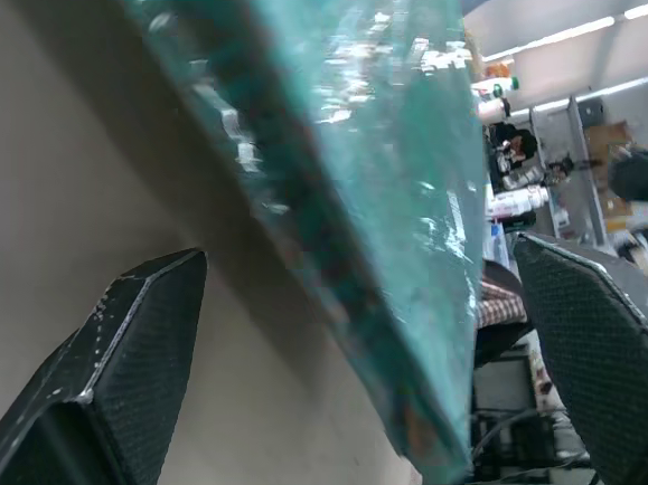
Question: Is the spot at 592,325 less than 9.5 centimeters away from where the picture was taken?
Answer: Yep.

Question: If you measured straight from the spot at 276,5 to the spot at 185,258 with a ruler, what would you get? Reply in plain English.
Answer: From the spot at 276,5 to the spot at 185,258 it is 5.0 centimeters.

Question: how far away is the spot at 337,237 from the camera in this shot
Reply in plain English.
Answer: The z-distance from the camera to the spot at 337,237 is 9.0 centimeters.

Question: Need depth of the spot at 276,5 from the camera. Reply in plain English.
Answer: From the lens, the spot at 276,5 is about 7.2 centimeters away.

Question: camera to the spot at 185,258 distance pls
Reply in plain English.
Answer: Measured from the camera, the spot at 185,258 is 8.8 centimeters away.

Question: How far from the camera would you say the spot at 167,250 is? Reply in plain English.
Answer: The spot at 167,250 appears at a camera distance of 10.3 centimeters.

